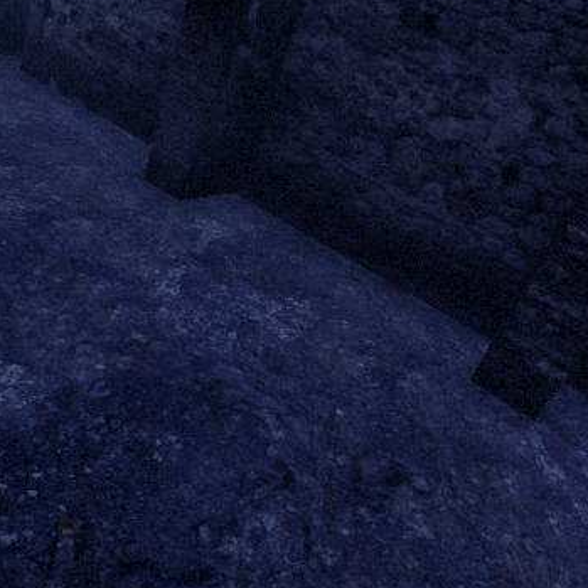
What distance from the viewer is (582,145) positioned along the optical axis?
17.1ft

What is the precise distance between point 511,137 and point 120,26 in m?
5.56

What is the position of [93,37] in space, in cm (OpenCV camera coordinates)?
(-302, -384, 774)

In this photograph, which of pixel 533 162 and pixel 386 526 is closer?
pixel 386 526

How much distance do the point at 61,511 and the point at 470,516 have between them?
7.99 ft

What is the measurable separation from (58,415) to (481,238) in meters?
4.58

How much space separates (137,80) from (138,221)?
3.27 meters

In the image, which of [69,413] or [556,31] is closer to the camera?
[69,413]

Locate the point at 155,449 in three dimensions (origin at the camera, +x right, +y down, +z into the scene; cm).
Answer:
(-77, 85, 299)

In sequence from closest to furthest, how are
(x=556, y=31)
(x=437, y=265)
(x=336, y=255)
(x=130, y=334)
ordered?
(x=130, y=334) < (x=556, y=31) < (x=437, y=265) < (x=336, y=255)

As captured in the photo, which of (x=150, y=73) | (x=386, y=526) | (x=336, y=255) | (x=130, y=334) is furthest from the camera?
(x=150, y=73)

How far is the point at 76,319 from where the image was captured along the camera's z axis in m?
3.68

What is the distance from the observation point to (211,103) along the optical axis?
5804mm

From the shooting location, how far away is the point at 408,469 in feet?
12.0

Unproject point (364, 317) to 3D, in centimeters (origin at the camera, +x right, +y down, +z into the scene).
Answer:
(68, 22, 539)

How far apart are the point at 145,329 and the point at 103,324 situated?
0.30 metres

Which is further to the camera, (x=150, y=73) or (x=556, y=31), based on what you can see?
(x=150, y=73)

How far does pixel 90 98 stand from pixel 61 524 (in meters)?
7.27

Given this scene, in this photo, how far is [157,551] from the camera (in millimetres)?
2493

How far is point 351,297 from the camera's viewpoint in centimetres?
569

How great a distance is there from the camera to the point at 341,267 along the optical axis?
6314 millimetres

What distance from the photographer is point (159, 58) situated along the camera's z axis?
23.8 feet

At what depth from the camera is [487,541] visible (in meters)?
3.38
